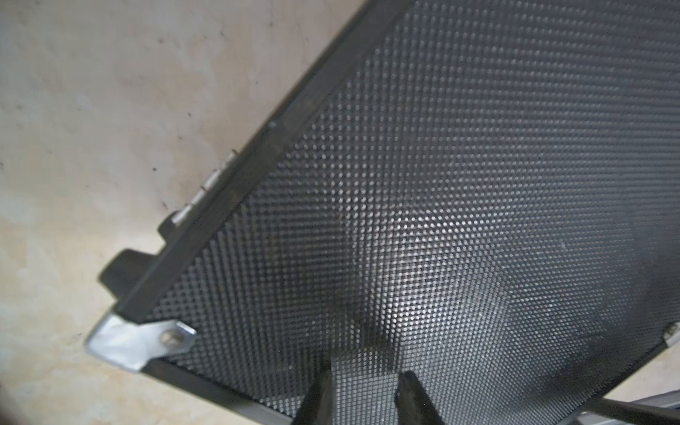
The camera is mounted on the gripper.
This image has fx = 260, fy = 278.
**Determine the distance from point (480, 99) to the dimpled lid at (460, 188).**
2.1 cm

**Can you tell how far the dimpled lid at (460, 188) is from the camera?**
7.1 cm

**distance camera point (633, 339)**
11.7 cm

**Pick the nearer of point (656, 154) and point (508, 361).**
point (656, 154)

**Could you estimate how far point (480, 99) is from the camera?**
6.4 cm

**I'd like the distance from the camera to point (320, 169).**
6.2 cm

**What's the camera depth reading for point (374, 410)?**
9.2 cm

